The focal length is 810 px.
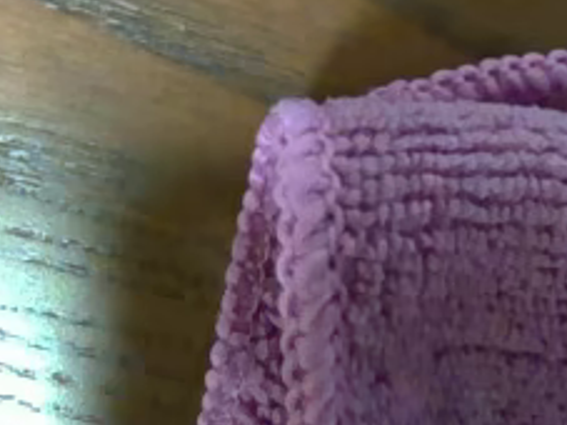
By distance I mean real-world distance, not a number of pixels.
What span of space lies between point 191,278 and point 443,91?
35mm

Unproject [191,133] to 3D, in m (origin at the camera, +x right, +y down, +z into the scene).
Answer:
(-0.009, -0.008, 0.092)

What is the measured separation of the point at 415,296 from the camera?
0.079m

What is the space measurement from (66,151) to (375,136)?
34 millimetres

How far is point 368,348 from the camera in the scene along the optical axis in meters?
0.078

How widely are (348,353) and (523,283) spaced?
0.019 metres

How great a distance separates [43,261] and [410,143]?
0.137ft

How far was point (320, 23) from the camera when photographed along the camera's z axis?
90mm

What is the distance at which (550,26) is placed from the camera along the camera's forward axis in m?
0.091

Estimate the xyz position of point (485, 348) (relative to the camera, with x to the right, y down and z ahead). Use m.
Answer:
(0.021, 0.014, 0.081)

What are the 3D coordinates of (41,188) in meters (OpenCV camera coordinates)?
(-0.024, -0.002, 0.092)

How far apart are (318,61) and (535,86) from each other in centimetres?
2.4

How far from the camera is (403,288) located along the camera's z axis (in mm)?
78

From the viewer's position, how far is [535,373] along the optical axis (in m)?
0.082

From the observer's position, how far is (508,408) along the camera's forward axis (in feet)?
0.272

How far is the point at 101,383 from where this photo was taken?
96 millimetres

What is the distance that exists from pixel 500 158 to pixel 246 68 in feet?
0.097

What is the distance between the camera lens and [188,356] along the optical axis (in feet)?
0.313
